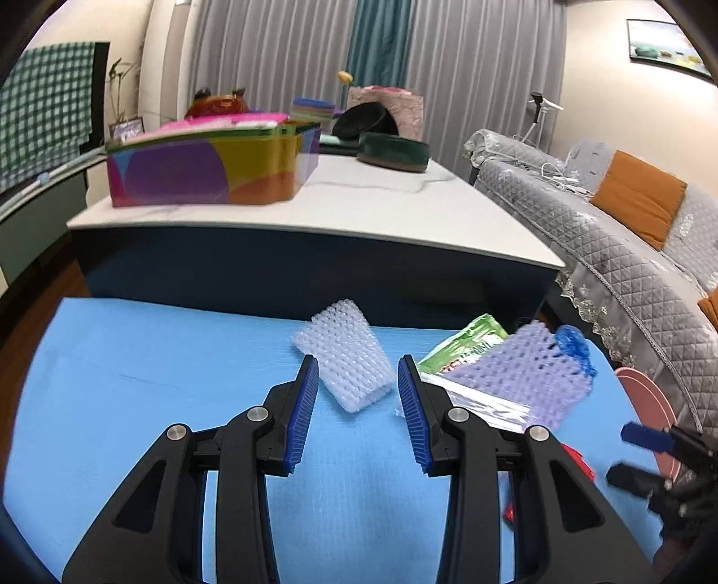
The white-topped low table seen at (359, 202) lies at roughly 27.5 centimeters from the camera.
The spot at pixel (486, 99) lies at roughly 155.4 centimeters from the camera.
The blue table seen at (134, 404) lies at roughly 15.6 centimeters from the camera.
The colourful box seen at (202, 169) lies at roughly 20.8 centimeters from the camera.
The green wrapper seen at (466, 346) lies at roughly 23.5 centimeters from the camera.
